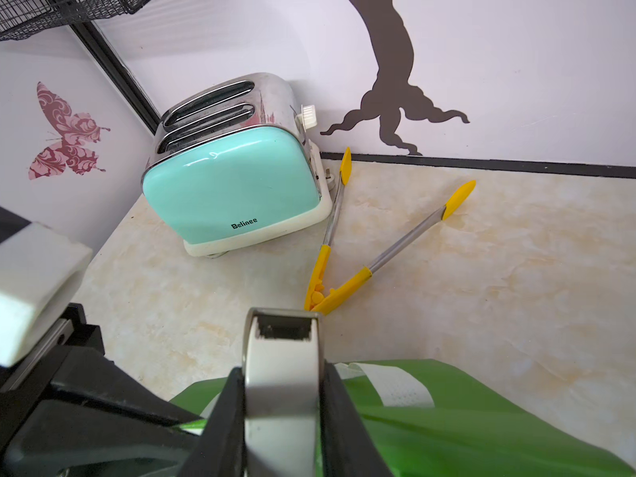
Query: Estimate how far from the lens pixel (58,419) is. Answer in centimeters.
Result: ~10.3 centimeters.
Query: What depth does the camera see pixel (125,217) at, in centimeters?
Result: ~60.5 centimeters.
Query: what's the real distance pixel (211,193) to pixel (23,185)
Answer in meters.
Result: ~0.424 meters.
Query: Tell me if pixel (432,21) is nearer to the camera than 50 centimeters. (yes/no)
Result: Yes.
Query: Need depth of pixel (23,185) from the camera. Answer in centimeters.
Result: ~44.7 centimeters.
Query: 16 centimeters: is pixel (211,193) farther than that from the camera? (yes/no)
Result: Yes.
